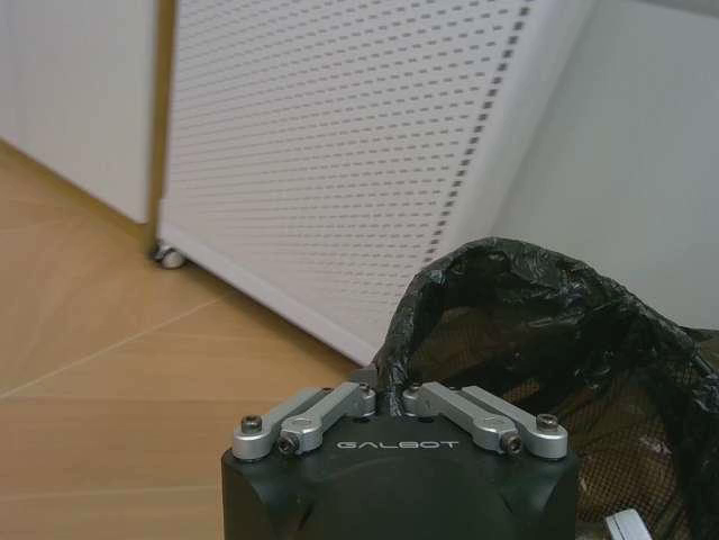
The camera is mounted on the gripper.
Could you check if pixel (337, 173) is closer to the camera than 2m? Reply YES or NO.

YES

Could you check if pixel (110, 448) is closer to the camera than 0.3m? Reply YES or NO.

NO

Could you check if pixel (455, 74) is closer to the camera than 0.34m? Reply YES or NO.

NO

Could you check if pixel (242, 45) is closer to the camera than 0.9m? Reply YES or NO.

YES

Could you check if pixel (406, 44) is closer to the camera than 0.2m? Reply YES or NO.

NO

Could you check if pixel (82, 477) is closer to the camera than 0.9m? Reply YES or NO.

YES

